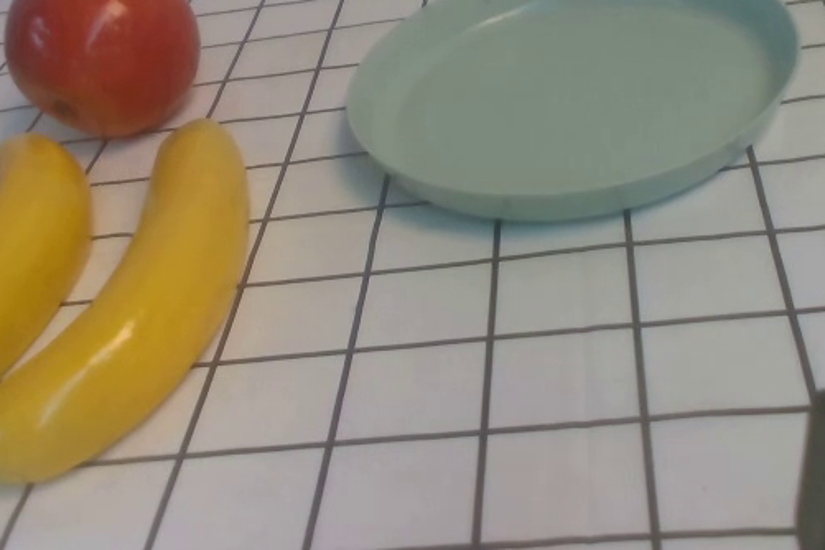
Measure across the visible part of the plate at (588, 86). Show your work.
Actual span ≈ 20.6 cm
Edges: (352, 123), (798, 55)
Apparent span = √((798 - 352)² + (123 - 55)²) = 451 px
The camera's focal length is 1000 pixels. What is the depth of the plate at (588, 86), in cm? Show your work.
Depth = focal length · actual span / apparent span = 1000 · 20.6 / 451 = 45.7 cm
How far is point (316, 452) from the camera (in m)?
0.336
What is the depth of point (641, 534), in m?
0.289
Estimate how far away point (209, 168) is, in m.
0.429
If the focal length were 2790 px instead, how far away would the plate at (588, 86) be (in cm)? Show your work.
Depth = focal length · actual span / apparent span = 2790 · 20.6 / 451 = 127.4 cm
